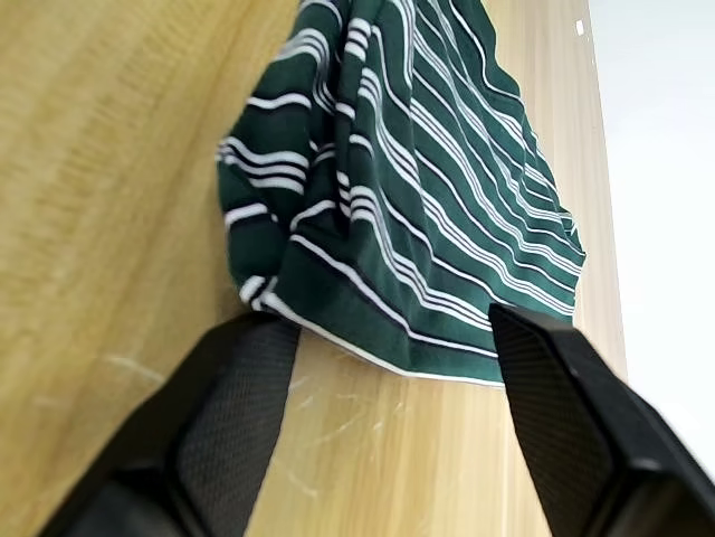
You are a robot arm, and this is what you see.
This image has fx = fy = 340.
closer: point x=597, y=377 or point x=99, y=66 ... Point x=597, y=377.
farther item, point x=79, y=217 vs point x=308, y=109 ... Point x=308, y=109.
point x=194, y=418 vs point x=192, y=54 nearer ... Point x=194, y=418.
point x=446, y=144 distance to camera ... 0.188 m.
